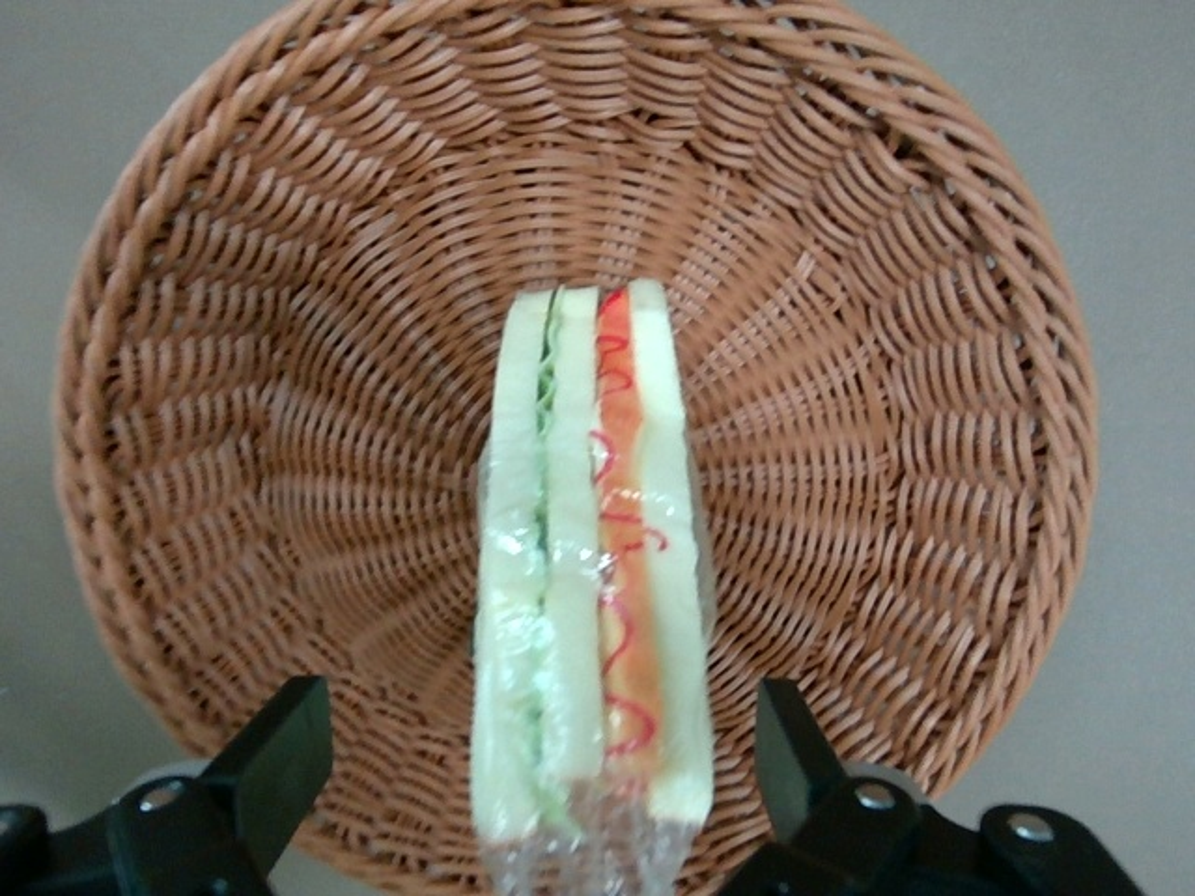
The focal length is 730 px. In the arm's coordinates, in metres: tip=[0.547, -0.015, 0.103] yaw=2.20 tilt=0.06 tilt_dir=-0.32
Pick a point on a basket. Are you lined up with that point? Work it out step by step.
Basket: at (312, 247)
Where the gripper would land: (548, 689)
Gap right in the image: about -0.084 m
Gap up in the image: about 0.104 m
Image right, in the arm's axes = (cos(yaw), sin(yaw)) = (cos(2.20), sin(2.20)) = (-0.589, 0.808)
Image up, in the arm's axes = (-sin(yaw), cos(yaw)) = (-0.808, -0.589)
Move = gap right * image right + gap up * image up = -0.084 * (-0.589, 0.808) + 0.104 * (-0.808, -0.589) = (-0.035, -0.129) m
Target = tip + move = (0.547, -0.015) + (-0.035, -0.129) = (0.512, -0.144) m
Distance to move = sqrt((-0.035)^2 + (-0.129)^2) = 0.134 m
Lined up (within 0.02 m)? 0.134 >= 0.02, so no
